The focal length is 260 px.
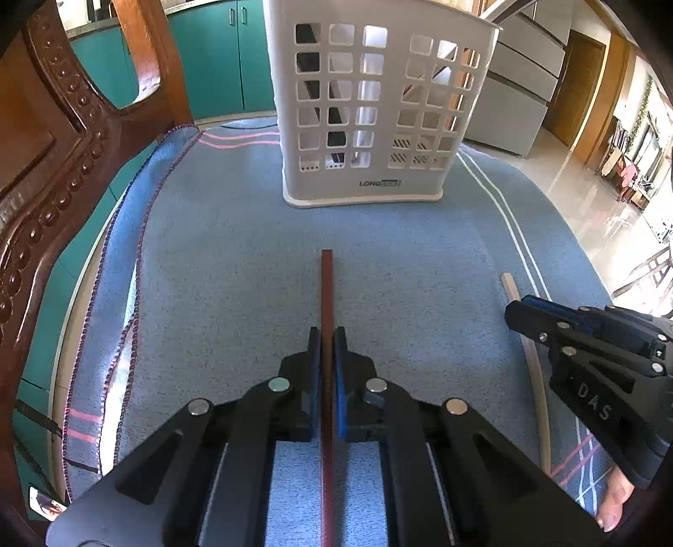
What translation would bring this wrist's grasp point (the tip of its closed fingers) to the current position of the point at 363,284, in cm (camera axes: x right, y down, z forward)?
(2.3, -2.7, 2.2)

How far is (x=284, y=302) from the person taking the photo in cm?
14.3

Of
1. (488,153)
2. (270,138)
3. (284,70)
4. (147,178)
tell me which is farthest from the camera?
(488,153)

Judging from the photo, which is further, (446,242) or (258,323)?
(446,242)

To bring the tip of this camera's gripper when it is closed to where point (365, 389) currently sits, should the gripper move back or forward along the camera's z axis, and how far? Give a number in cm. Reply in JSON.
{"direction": "back", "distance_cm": 5.5}

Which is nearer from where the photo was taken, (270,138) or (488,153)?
(270,138)

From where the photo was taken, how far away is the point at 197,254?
0.154 meters

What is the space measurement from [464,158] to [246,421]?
0.297 meters

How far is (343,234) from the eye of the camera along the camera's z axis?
175 millimetres

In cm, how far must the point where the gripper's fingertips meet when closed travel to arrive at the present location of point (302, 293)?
3.0

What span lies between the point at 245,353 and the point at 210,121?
1.537m

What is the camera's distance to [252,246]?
0.165 meters

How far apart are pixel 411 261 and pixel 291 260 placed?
0.255 feet

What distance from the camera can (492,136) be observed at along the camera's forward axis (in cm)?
121.7

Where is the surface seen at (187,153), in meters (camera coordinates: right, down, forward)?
(-0.126, -0.107, 0.195)

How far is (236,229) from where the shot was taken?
0.562ft

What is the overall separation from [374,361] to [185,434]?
9.7cm

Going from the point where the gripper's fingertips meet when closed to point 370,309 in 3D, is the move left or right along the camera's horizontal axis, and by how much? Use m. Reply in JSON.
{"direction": "right", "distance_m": 0.026}

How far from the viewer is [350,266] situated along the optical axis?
16.0 cm

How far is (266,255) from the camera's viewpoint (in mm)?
161

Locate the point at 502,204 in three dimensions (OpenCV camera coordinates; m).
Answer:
(0.167, -0.063, 0.197)

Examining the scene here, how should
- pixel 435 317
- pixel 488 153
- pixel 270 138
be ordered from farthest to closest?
pixel 488 153
pixel 270 138
pixel 435 317

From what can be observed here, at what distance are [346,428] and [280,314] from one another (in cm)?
8.4

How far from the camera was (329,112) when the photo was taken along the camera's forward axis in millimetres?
135

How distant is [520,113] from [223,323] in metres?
1.870

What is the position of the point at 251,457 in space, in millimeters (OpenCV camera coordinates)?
(-17, 44, 47)

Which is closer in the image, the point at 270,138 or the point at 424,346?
the point at 424,346
